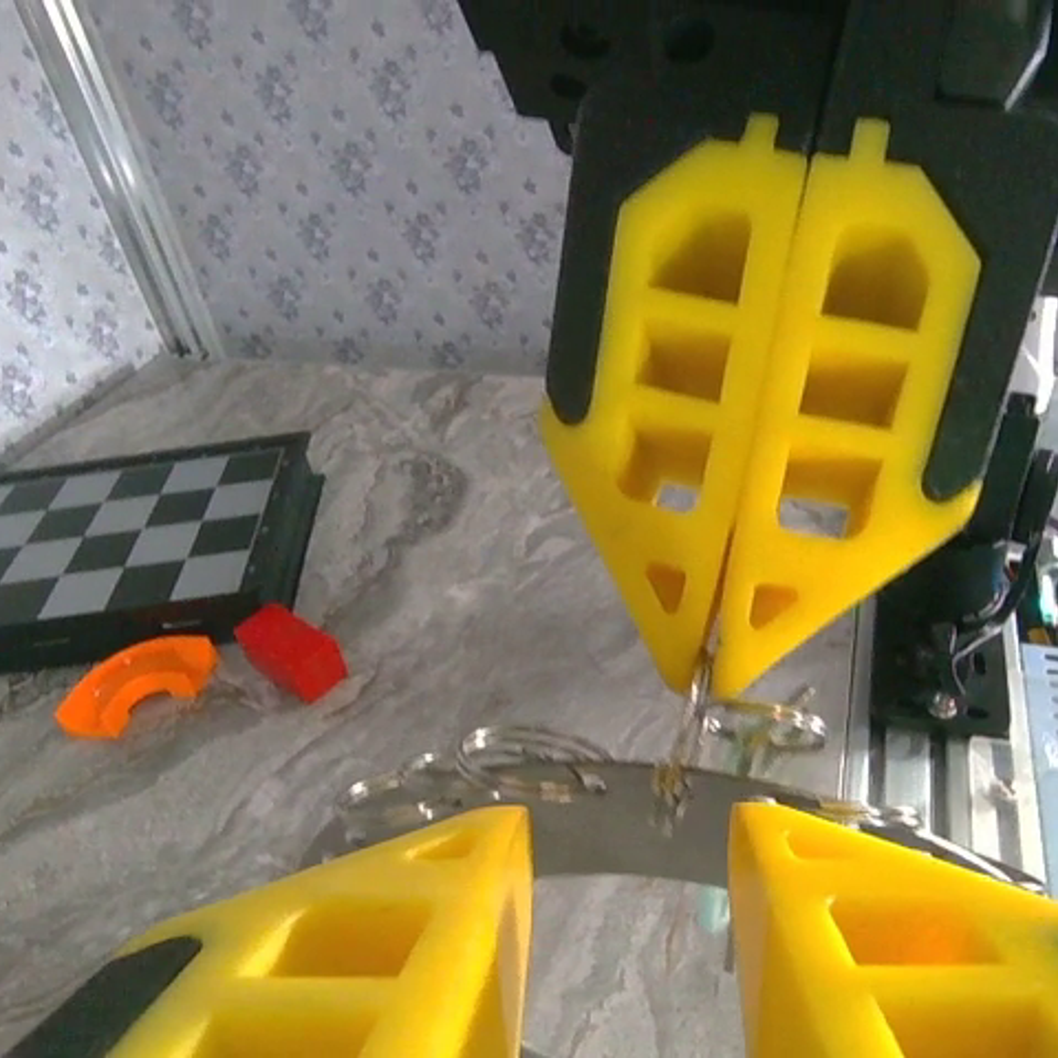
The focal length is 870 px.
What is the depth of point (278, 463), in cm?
62.1
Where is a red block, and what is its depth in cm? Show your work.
Location: (298, 655)
Edge pixels: (267, 677), (315, 628)
Size in pixels = √((315 − 267)² + (677 − 628)²) = 69 px
True size ≈ 4.1 cm
Depth = focal length × true size / size in pixels = 870 × 4.1 / 69 = 51.7 cm
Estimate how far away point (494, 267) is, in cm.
81.5
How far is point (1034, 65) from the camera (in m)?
0.088
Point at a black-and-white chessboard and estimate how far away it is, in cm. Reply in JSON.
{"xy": [67, 563], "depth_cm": 55.0}
